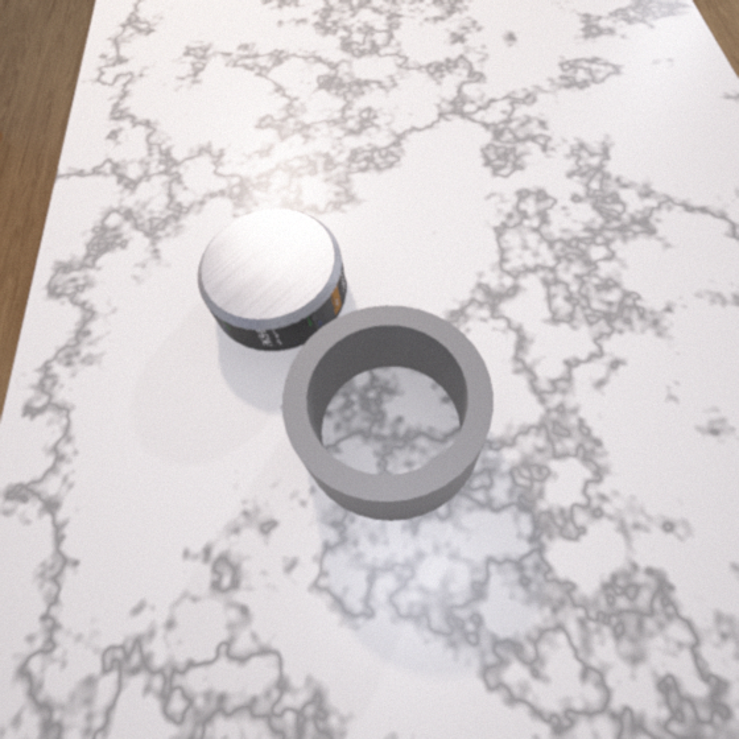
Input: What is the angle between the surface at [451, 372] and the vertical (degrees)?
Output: approximately 0 deg
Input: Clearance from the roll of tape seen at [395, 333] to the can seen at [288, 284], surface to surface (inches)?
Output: approximately 0.8 in
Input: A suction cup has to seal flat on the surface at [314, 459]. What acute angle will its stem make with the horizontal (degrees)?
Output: approximately 89 deg
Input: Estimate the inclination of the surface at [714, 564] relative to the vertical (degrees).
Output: approximately 90 deg
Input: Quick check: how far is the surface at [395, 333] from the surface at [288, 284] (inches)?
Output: approximately 2.7 in
